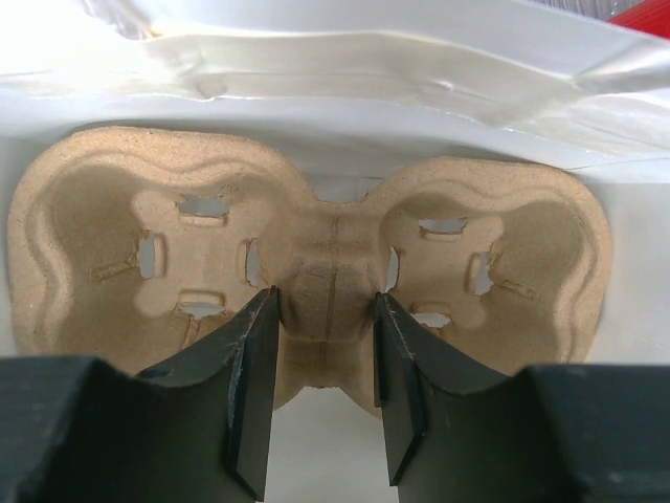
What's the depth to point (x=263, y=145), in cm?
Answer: 13.0 centimetres.
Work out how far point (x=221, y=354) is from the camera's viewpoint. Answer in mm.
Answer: 85 millimetres.
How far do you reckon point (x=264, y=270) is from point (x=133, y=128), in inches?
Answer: 2.7 inches.
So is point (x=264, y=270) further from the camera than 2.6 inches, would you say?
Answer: Yes.
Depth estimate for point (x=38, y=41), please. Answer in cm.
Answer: 6.8 centimetres.
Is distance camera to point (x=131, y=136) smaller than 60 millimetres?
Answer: No.
